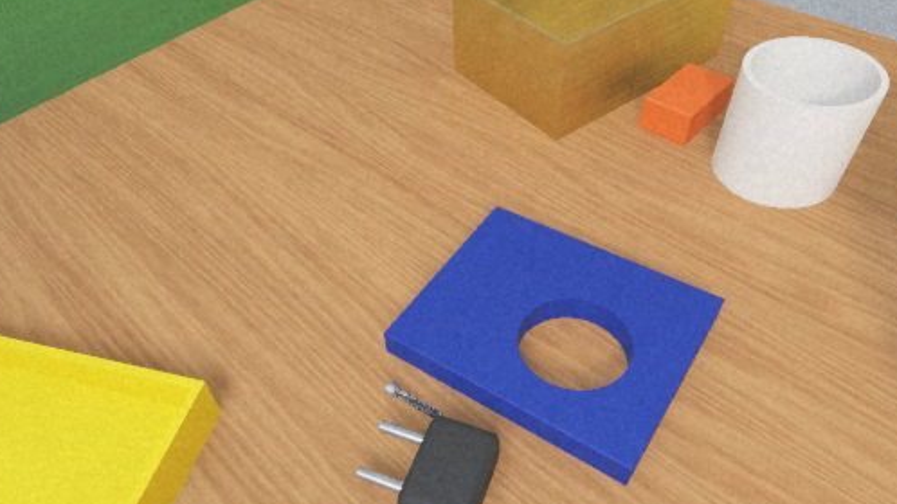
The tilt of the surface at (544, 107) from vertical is 0 degrees.
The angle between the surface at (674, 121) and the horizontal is 89 degrees.
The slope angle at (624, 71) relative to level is 90 degrees.
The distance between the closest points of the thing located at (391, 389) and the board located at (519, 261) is 12 mm.
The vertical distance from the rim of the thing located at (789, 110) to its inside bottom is 51 mm.
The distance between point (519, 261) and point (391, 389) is 79 mm.
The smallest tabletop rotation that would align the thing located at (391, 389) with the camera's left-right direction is 33 degrees.
